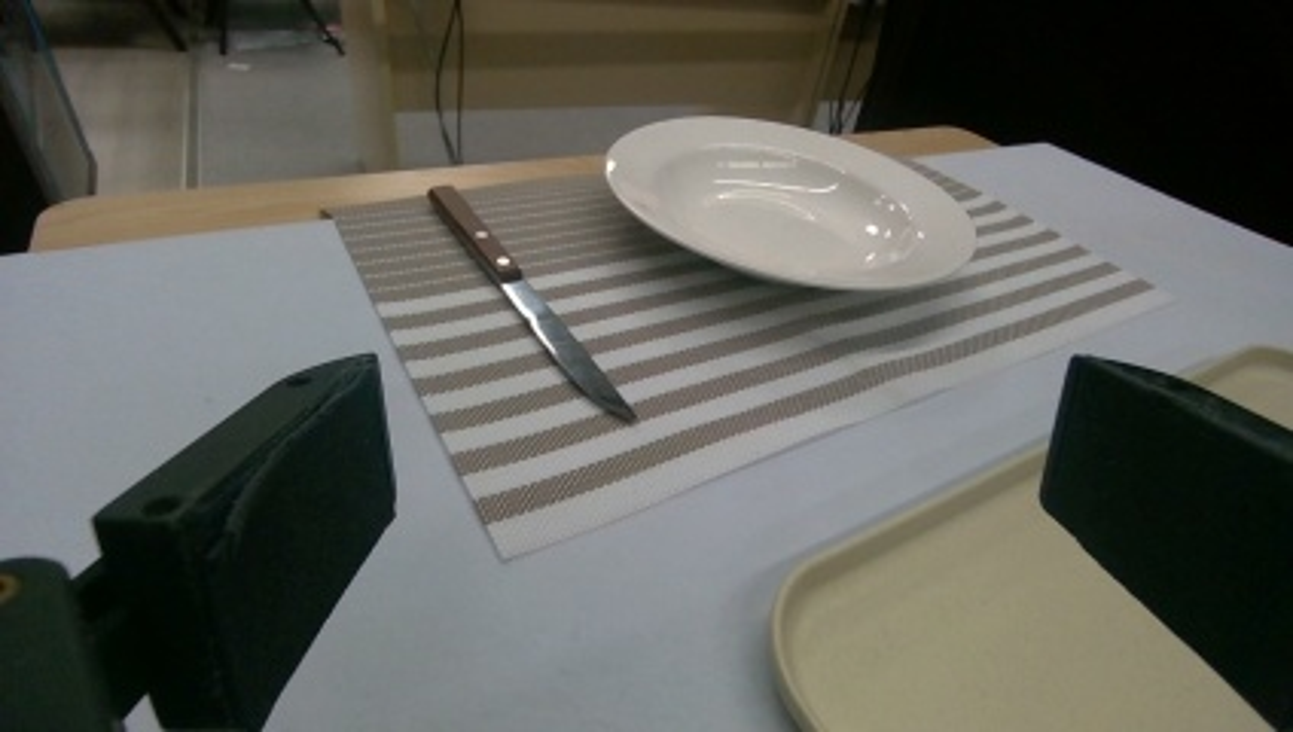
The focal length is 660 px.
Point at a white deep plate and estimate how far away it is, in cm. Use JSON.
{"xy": [791, 199], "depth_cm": 42.9}
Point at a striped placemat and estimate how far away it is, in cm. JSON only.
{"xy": [733, 358], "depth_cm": 30.7}
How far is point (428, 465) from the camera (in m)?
0.233
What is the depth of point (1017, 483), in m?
0.258
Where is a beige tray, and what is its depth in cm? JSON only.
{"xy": [980, 626], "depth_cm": 20.9}
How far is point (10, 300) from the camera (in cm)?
27.2
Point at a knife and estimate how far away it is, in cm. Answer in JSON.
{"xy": [526, 300], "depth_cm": 31.5}
